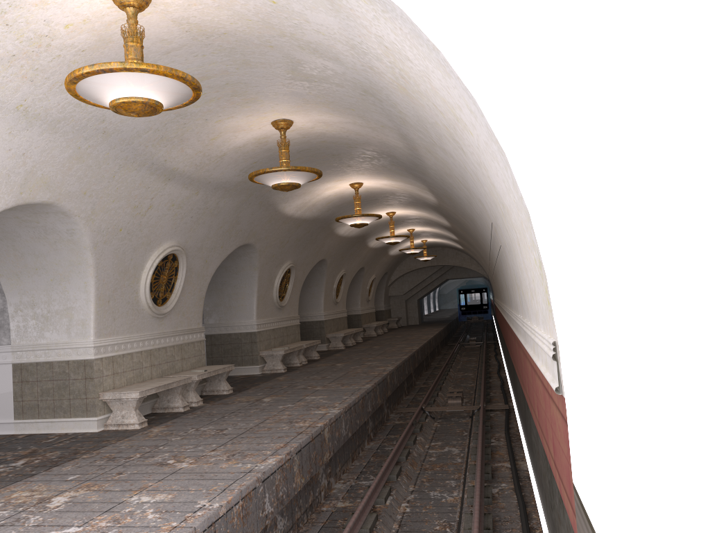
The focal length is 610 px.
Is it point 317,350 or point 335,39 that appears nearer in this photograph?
point 335,39

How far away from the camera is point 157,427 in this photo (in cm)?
829

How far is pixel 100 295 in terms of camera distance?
8.47 metres

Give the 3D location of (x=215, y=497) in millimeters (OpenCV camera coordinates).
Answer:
(-1130, 1865, 4973)

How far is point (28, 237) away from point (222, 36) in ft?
13.6

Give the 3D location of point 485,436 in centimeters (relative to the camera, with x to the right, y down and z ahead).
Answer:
(222, 289, 1045)

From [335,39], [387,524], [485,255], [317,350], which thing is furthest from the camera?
[317,350]

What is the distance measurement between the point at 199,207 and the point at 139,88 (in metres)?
5.53

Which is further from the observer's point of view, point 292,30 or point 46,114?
point 46,114

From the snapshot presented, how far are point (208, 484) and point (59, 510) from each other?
1.17 meters

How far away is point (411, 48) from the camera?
3.72 m

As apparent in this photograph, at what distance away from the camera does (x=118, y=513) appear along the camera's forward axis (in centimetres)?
474

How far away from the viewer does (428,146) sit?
7.10 metres

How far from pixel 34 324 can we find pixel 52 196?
2.50 metres

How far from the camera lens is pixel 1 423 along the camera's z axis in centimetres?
857

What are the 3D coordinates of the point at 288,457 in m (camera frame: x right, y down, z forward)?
(-0.69, 1.95, 6.31)

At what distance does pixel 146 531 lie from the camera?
428 cm

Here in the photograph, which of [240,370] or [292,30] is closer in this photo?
[292,30]

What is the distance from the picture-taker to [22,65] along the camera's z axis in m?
5.28

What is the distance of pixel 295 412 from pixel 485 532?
3254 mm

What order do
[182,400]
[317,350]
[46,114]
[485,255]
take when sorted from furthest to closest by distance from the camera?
[317,350]
[485,255]
[182,400]
[46,114]

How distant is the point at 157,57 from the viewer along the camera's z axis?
234 inches

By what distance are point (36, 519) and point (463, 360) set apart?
21114 millimetres
